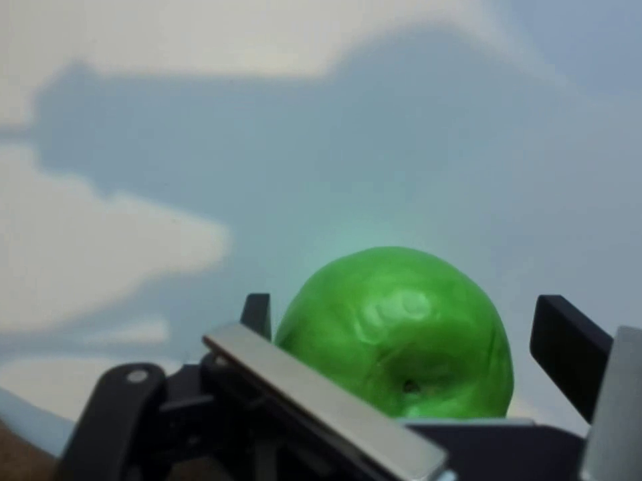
depth check: the point at (622,359) vs the point at (158,238), which is farther
The point at (158,238)
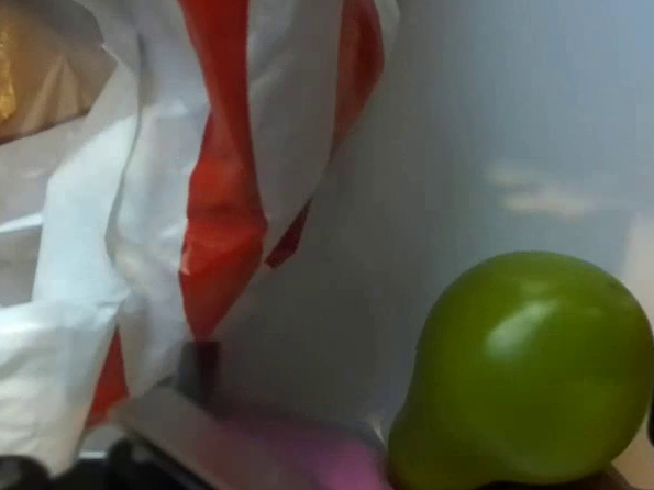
depth check: the point at (642,76) vs the green pear @ (527,364), which is farther
The point at (642,76)
